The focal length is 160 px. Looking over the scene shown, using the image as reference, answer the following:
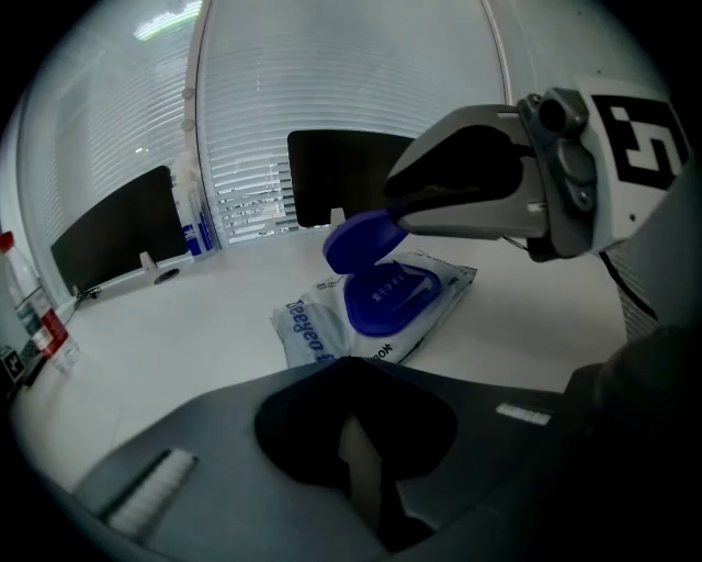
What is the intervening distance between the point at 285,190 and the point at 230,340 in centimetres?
39.0

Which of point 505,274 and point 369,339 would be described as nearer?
point 369,339

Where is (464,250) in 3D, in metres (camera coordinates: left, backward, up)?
(-0.236, -0.304, 0.060)

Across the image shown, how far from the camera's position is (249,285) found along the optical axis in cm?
21.6

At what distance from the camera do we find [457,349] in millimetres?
124

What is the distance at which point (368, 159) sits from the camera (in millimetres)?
360

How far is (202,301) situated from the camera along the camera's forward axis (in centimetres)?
18.6

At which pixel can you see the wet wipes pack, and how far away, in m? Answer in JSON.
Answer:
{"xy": [317, 329], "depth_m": 0.139}

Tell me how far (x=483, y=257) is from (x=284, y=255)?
1.263ft

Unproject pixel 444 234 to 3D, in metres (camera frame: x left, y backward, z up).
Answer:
(-0.062, -0.099, 0.030)

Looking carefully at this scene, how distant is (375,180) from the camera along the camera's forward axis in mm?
390

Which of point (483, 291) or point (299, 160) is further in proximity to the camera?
point (299, 160)

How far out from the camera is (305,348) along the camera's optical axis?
13.1 cm

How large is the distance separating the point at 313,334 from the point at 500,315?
8.00 inches

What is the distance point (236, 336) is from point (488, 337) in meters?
0.247

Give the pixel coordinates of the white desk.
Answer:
(188, 317)

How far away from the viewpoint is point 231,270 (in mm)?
262

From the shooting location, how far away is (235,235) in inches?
15.39

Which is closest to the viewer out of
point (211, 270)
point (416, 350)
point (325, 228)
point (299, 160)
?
point (416, 350)
